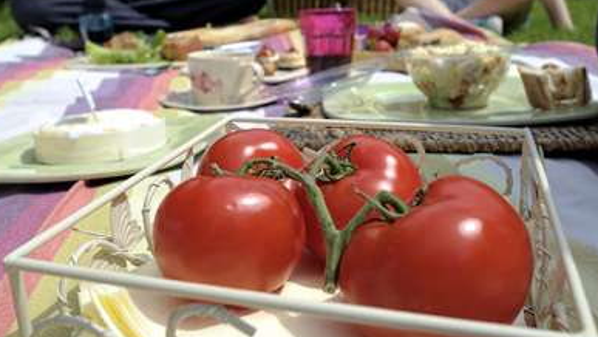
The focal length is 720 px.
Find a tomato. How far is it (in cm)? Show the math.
Position in the image: (441, 266)
Endpoints: (360, 326), (519, 218)
Span in the image = √((519 - 360)² + (326 - 218)²) = 192 px
Actual span ≈ 7.8 cm
Depth = focal length × actual span / span in the image = 720 × 7.8 / 192 = 29.2 cm
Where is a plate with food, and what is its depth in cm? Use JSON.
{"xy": [79, 147], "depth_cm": 52.6}
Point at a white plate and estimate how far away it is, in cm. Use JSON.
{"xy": [36, 172], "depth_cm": 51.6}
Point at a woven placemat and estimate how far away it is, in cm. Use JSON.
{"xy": [502, 144], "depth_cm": 54.3}
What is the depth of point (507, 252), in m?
0.297
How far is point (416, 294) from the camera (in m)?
0.289
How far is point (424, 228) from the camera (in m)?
0.294
